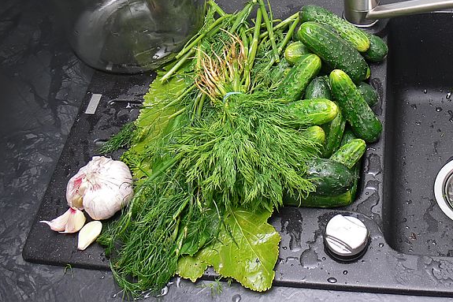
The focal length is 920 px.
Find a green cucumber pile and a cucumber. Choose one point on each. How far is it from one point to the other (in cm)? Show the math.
Green cucumber pile: at (339, 88), depth ≈ 111.3 cm
Cucumber: at (328, 199), depth ≈ 106.2 cm
Gap across the image ≈ 12.6 cm
Depth gap = 111.3 - 106.2 = 5.1 cm
Total distance = √(gap across the image² + depth gap²) = √(12.6² + 5.1²) = 13.6 cm
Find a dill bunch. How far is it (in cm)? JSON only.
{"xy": [246, 152], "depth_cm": 103.9}
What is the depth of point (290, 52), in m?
1.177
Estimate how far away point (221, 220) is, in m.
1.043
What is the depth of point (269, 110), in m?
1.084
